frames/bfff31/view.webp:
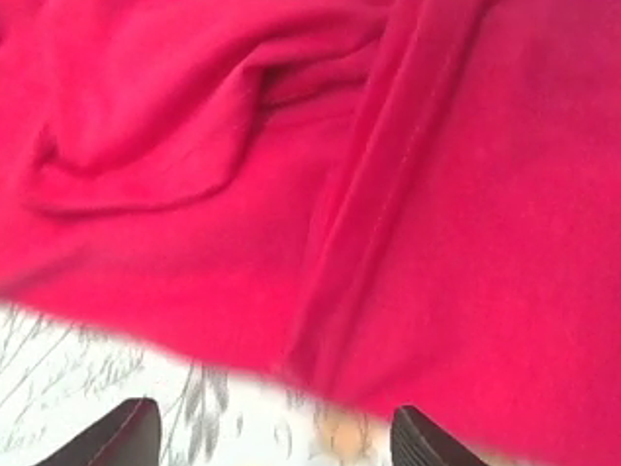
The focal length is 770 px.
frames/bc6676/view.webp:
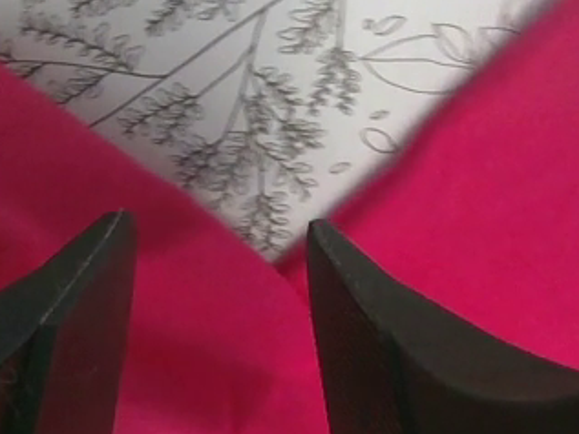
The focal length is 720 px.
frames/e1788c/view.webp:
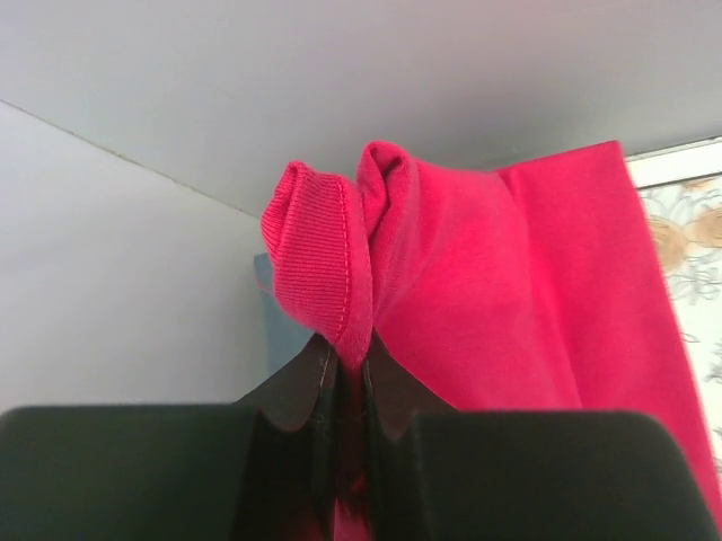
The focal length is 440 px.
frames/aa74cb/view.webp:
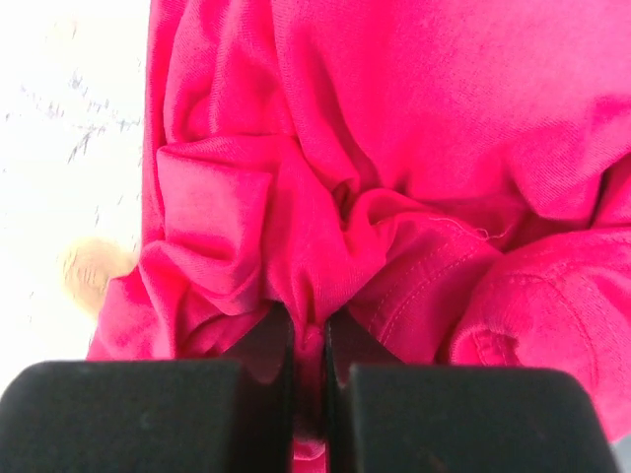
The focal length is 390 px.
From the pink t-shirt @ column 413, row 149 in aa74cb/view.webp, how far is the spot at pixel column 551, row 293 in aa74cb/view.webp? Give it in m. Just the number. 0.056
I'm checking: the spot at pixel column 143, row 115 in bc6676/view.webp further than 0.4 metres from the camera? no
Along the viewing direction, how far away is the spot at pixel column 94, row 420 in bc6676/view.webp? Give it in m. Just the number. 0.122
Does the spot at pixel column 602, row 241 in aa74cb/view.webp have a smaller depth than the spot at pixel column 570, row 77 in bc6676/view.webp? yes
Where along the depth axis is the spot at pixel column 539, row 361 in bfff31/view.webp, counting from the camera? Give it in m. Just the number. 0.194
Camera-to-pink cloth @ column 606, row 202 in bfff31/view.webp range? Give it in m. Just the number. 0.199
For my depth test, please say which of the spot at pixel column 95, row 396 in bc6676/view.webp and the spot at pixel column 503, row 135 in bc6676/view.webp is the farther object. spot at pixel column 503, row 135 in bc6676/view.webp
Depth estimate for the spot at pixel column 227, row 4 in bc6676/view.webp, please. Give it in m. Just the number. 0.150
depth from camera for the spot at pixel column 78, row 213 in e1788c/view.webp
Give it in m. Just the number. 0.262
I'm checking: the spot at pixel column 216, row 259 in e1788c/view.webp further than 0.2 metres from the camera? yes
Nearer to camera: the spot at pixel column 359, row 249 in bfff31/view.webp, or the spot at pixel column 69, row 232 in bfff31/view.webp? spot at pixel column 359, row 249 in bfff31/view.webp
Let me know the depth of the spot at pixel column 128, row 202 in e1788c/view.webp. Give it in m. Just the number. 0.292
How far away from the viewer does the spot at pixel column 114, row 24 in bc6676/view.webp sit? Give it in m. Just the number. 0.149
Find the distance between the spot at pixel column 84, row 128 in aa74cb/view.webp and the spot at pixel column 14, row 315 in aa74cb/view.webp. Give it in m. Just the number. 0.094
